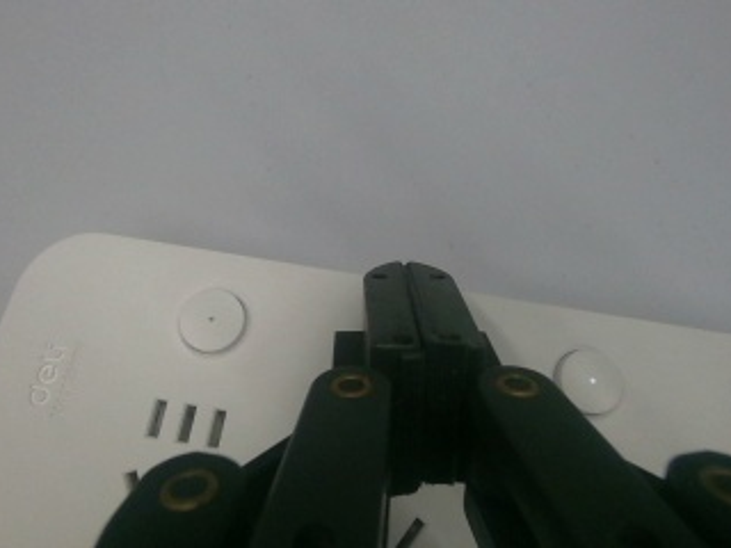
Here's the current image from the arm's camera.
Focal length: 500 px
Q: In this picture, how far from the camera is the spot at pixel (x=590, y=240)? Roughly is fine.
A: About 16 centimeters.
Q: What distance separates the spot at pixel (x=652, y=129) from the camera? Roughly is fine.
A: About 17 centimeters.
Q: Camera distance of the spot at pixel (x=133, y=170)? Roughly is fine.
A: About 15 centimeters.
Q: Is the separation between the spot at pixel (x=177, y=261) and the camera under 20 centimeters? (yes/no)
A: Yes.
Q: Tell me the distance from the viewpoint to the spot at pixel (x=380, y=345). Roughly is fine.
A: About 7 centimeters.
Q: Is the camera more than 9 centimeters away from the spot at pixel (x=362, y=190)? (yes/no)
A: Yes.
